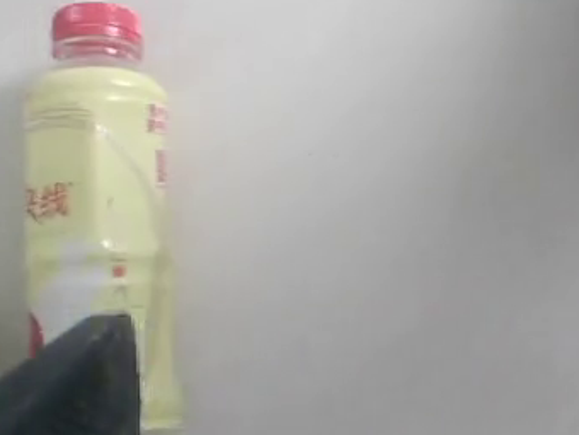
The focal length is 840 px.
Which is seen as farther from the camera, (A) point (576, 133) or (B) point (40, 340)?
(A) point (576, 133)

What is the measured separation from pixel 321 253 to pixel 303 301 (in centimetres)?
2.5

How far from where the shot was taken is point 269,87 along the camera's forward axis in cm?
44.0

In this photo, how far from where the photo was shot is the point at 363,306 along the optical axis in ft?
1.370

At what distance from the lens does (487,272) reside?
0.423m

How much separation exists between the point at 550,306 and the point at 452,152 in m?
0.094

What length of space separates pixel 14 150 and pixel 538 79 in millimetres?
273

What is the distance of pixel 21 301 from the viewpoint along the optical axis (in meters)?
0.414

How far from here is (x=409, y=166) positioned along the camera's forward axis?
1.421 ft

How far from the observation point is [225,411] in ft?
1.332

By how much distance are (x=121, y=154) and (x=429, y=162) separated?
0.519 feet

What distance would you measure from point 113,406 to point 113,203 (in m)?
0.259

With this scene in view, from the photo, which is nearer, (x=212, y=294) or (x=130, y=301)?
(x=130, y=301)

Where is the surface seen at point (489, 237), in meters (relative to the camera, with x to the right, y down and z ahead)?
(0.103, 0.011, 0.426)

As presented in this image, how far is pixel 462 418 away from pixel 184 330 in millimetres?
140

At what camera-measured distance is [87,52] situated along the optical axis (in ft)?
1.261

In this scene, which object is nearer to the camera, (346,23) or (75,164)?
(75,164)

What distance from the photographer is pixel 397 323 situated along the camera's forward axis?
0.416m

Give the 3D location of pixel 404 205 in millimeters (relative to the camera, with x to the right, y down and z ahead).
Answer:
(59, -6, 429)

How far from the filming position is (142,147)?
1.231ft

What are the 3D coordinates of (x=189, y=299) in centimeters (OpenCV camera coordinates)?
(-4.7, 3.9, 41.7)
